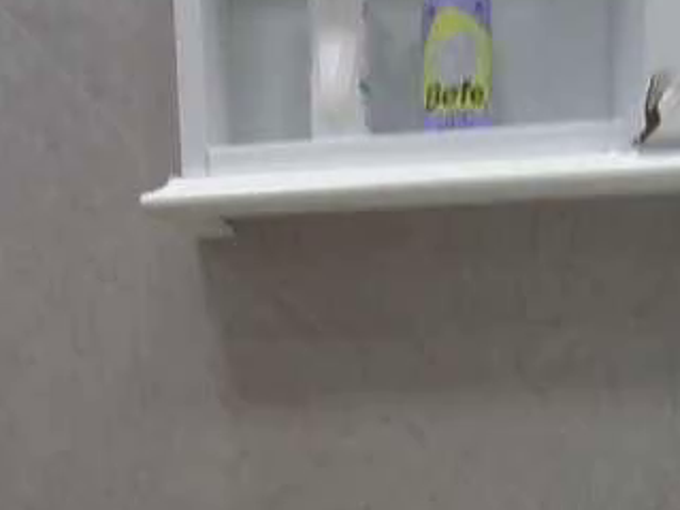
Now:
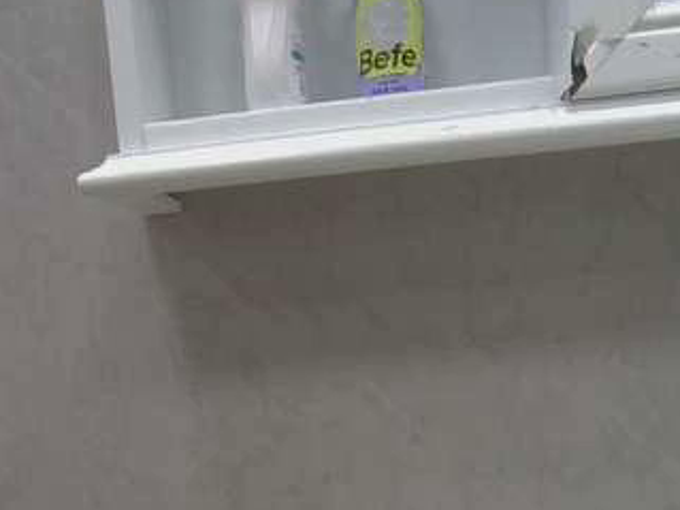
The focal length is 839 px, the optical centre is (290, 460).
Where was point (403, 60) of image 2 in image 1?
[471, 98]
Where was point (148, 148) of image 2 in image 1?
[211, 172]
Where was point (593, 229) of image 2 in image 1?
[650, 274]
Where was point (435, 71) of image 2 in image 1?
[502, 109]
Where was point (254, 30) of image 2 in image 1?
[323, 62]
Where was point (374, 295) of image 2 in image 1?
[424, 329]
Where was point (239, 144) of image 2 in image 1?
[304, 171]
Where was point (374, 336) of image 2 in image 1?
[422, 370]
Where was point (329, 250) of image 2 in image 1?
[381, 282]
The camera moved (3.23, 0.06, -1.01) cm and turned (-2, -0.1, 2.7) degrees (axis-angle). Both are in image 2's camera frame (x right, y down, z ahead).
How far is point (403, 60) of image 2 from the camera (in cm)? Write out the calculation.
In image 1: (471, 98)
Lens distortion: small
Corrected for the turn = (471, 98) rotated by (2, 0.1, -2.7) degrees = (457, 54)
Parallax in x = 457 - 403 = 54 px
Pixels from centre = 457 - 290 = 167 px
Depth = (focal length * move right - pixels from centre * move ahead) / parallax = (839 * 3.23 - 167 * (-1.01)) / 54 = (2709.97 - (-168.67)) / 54 = 2878.64 / 54 = 53.3 cm
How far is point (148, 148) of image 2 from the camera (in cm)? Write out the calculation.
In image 1: (211, 172)
Lens distortion: small
Corrected for the turn = (211, 172) rotated by (2, 0.1, -2.7) degrees = (197, 143)
Parallax in x = 197 - 148 = 49 px
Pixels from centre = 197 - 290 = -93 px
Depth = (focal length * move right - pixels from centre * move ahead) / parallax = (839 * 3.23 - (-93) * (-1.01)) / 49 = (2709.97 - 93.93) / 49 = 2616.04 / 49 = 53.4 cm
